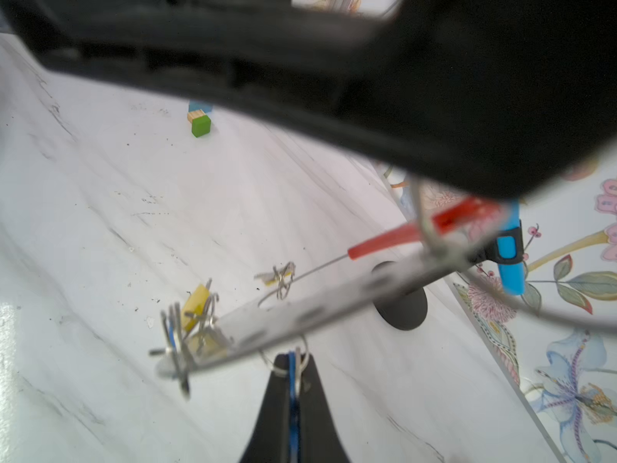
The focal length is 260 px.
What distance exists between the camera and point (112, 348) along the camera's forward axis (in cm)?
27.8

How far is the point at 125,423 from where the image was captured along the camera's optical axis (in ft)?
0.846

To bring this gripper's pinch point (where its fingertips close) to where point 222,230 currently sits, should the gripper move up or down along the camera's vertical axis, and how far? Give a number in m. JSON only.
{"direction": "up", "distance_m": 0.049}

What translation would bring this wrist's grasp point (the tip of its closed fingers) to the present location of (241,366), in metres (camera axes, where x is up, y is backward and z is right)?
(-0.111, -0.230, -0.077)

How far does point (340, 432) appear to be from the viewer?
13.50 inches

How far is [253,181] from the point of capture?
470mm

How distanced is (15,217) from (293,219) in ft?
1.224

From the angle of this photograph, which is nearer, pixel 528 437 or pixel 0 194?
pixel 0 194

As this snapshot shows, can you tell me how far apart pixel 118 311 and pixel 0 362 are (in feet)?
0.327

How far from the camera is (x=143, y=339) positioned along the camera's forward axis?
29.4 cm

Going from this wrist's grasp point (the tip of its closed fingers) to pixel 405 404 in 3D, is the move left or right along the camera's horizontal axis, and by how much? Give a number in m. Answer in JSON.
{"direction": "right", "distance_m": 0.147}

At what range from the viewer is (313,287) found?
421 millimetres

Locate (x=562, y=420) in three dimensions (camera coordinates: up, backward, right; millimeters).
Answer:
(-309, -504, 443)

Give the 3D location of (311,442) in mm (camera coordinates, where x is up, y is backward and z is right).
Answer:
(-45, -62, 0)

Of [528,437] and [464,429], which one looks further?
[528,437]

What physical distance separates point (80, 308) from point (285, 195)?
0.331 meters

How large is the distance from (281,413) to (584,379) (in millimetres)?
640

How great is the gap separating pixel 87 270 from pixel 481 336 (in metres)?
0.679

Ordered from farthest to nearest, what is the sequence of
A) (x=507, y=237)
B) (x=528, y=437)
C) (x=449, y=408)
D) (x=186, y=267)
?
1. (x=528, y=437)
2. (x=449, y=408)
3. (x=186, y=267)
4. (x=507, y=237)

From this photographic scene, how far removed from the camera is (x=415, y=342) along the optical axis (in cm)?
45.6

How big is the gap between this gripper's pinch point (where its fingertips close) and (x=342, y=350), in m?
0.324

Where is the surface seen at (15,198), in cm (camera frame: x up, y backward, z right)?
(3.9, -29.9, -37.1)

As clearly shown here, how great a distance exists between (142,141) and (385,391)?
52.7 centimetres

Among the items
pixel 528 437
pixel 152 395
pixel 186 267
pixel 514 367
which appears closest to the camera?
pixel 152 395

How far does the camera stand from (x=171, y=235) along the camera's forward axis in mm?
361

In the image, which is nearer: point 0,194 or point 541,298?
point 0,194

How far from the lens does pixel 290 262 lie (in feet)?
1.388
